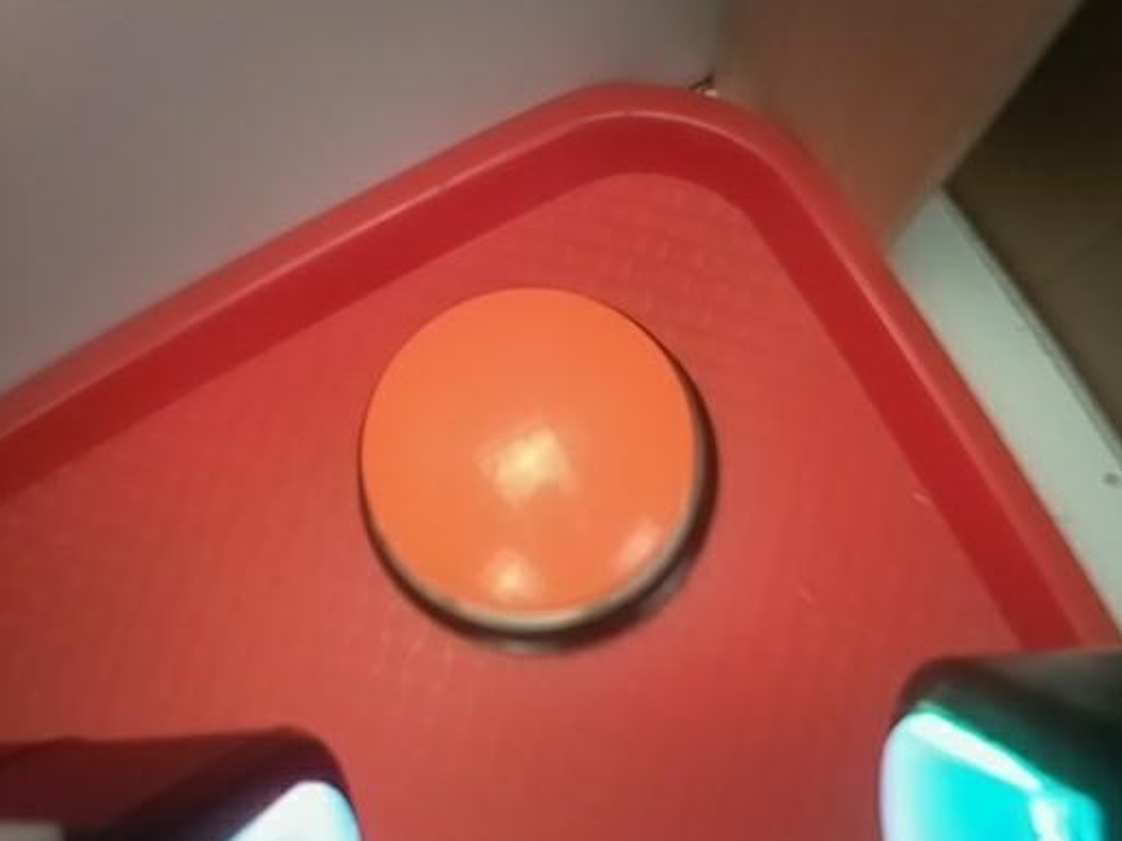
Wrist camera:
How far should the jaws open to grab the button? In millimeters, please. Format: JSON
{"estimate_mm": 74}
